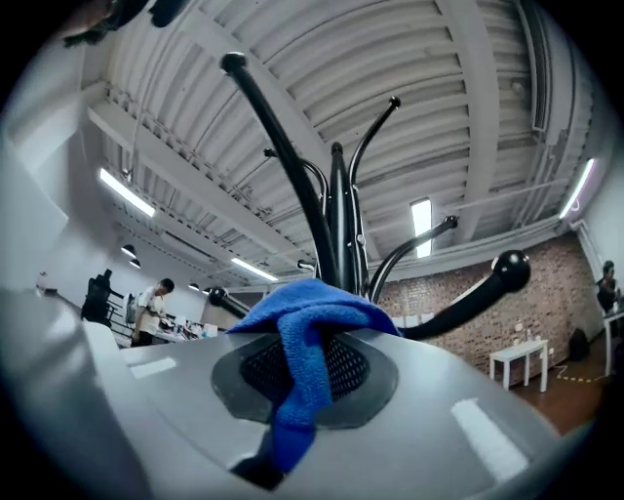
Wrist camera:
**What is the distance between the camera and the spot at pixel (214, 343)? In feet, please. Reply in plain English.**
0.2 feet from the camera.

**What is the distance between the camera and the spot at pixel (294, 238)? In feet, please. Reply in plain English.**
10.3 feet from the camera.

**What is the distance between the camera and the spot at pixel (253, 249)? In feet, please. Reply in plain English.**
12.4 feet from the camera.

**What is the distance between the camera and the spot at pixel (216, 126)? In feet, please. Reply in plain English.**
4.1 feet from the camera.

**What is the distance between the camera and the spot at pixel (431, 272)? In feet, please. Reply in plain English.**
7.8 feet from the camera.

